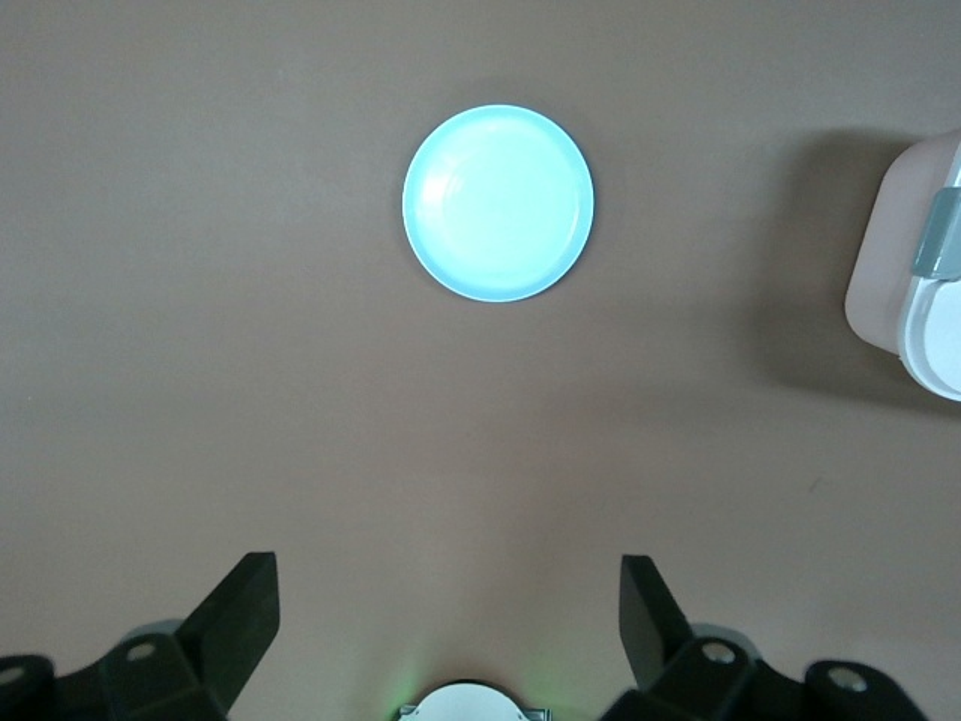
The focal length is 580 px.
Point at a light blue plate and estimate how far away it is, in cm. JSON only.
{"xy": [499, 191], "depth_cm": 57.0}
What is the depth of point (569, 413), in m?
0.63
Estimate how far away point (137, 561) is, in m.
0.70
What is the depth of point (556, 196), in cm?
56.7
